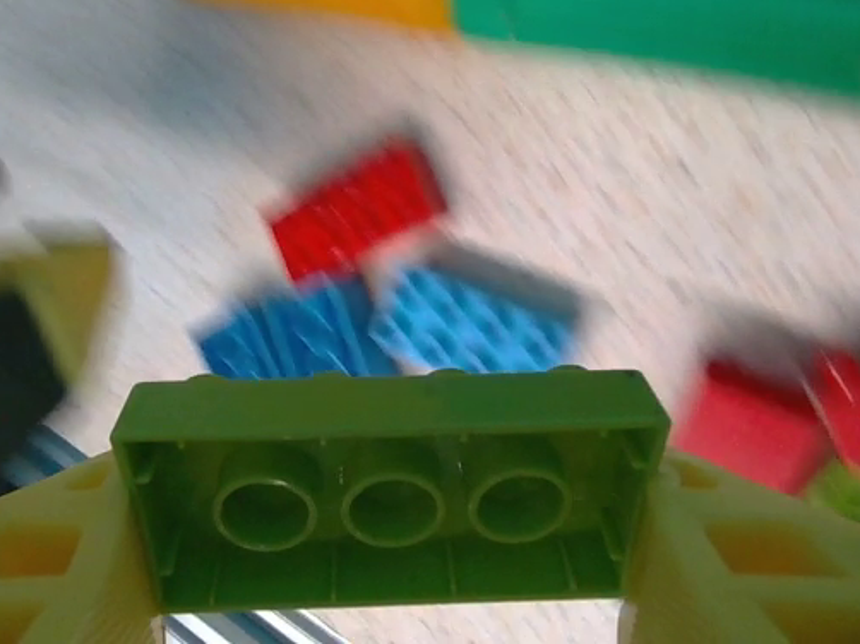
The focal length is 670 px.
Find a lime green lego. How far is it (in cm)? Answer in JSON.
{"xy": [322, 490], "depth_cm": 8.3}
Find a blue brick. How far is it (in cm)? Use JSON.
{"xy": [285, 336], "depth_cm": 25.2}
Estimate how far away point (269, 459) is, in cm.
7.8
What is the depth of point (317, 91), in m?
0.26
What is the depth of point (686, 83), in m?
0.20
